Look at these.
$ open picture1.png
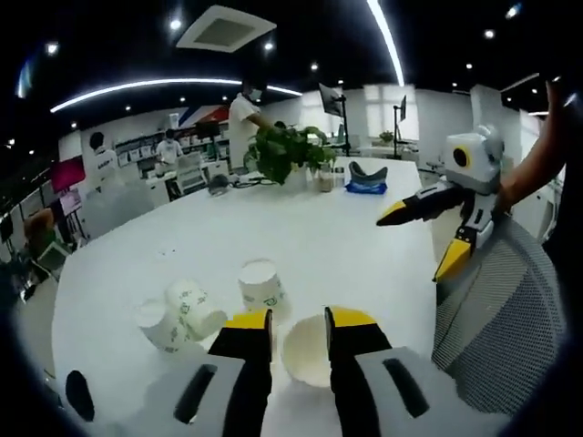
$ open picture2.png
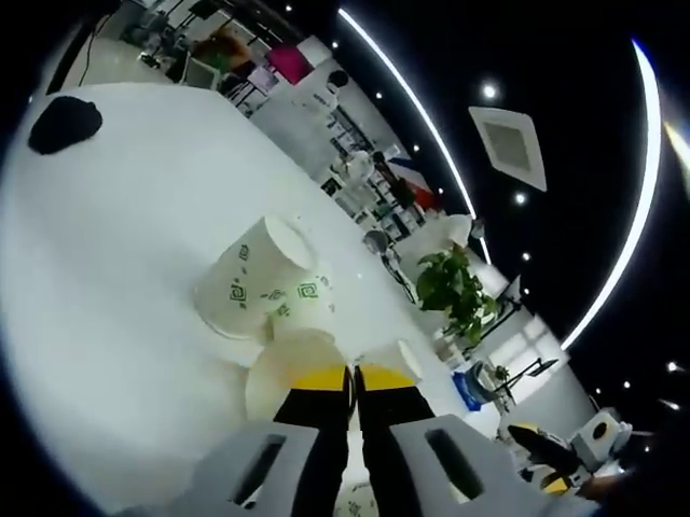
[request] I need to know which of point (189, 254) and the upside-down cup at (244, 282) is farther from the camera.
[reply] point (189, 254)
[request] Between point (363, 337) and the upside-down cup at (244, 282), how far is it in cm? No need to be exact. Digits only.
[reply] 26
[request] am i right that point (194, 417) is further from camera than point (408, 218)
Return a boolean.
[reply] false
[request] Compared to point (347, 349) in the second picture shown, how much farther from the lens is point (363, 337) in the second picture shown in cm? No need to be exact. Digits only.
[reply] 6
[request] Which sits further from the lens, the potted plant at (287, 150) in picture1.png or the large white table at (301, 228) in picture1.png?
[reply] potted plant
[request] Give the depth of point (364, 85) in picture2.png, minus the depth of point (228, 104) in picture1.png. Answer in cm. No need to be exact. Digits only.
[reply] -117
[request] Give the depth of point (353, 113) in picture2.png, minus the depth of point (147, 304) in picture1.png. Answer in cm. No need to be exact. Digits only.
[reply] 432
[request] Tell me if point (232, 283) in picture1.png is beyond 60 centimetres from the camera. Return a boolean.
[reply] false
